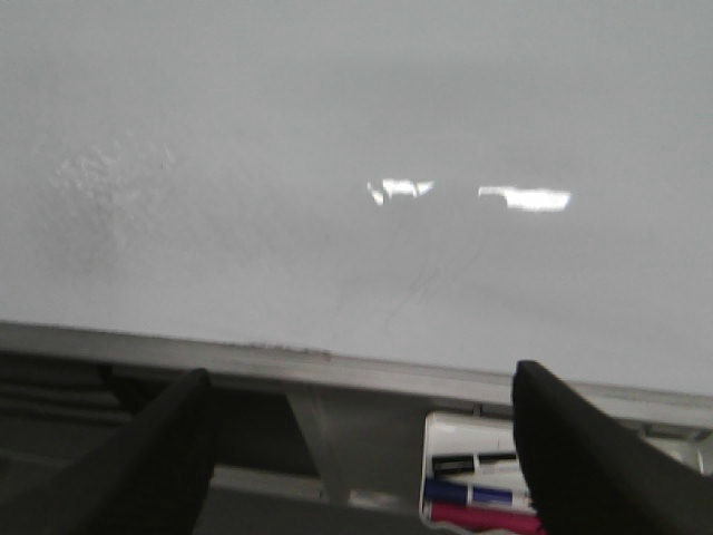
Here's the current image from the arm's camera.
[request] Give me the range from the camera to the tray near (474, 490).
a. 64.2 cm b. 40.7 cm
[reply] b.
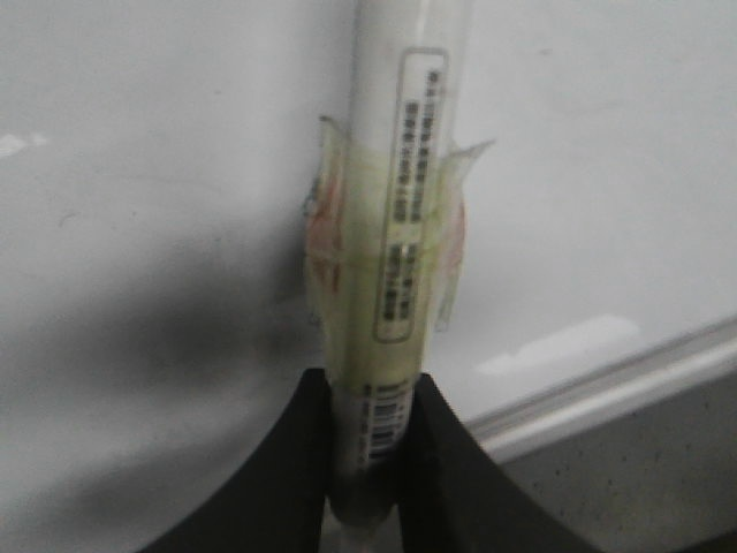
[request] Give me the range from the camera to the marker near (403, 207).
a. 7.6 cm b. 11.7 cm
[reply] a.
